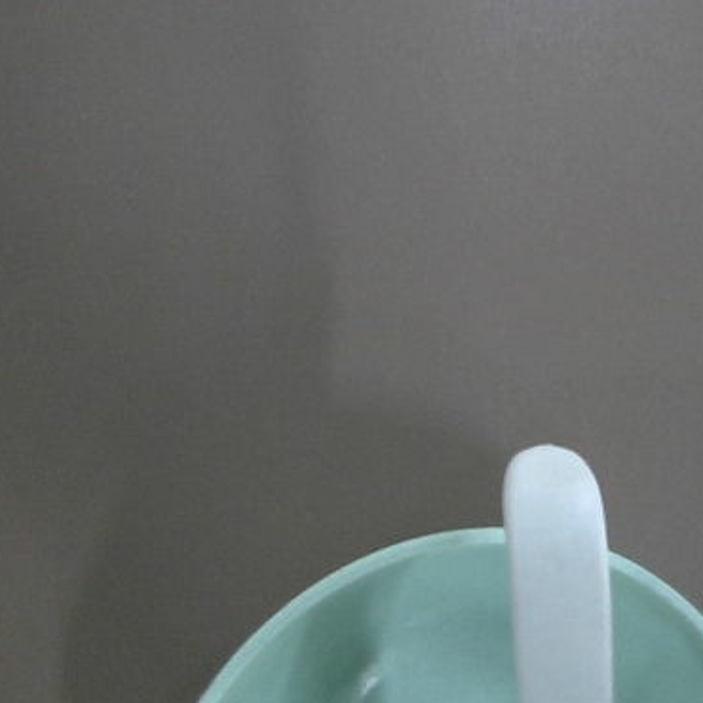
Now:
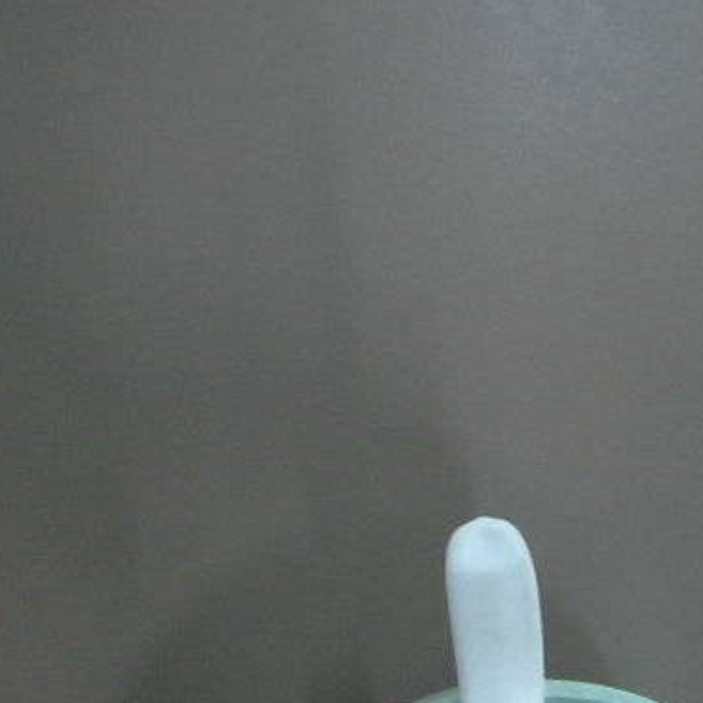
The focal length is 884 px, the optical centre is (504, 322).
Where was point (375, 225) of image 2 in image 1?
[341, 95]
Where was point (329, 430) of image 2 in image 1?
[295, 299]
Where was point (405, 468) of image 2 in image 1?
[371, 338]
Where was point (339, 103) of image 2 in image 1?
out of view
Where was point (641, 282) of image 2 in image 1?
[609, 160]
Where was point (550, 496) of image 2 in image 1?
[514, 369]
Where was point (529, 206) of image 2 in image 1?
[497, 80]
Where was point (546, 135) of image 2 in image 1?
[516, 8]
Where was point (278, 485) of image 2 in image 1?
[245, 352]
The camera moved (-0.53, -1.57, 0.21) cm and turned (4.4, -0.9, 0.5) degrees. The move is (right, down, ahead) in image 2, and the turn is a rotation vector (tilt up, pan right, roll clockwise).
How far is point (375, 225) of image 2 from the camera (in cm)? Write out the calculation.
Same point in image 1: (341, 95)
Lens distortion: small
Without the rotation = (341, 95) rotated by (-4.4, 0.9, -0.5) degrees = (356, 168)
Shift in y = 168 - 225 = -57 px
Pixels from centre = 168 - 322 = -154 px
Depth = (focal length × move down - pixels from centre × move ahead) / shift = (884 × (-1.57) - (-154) × 0.21) / (-57) = (-1387.88 - (-32.34)) / (-57) = -1355.54 / (-57) = 23.8 cm
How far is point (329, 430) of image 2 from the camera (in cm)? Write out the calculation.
Same point in image 1: (295, 299)
Lens distortion: small
Without the rotation = (295, 299) rotated by (-4.4, 0.9, -0.5) degrees = (310, 369)
Shift in y = 369 - 430 = -61 px
Pixels from centre = 369 - 322 = 47 px
Depth = (focal length × move down - pixels from centre × move ahead) / shift = (884 × (-1.57) - 47 × 0.21) / (-61) = (-1387.88 - 9.87) / (-61) = -1397.75 / (-61) = 22.9 cm
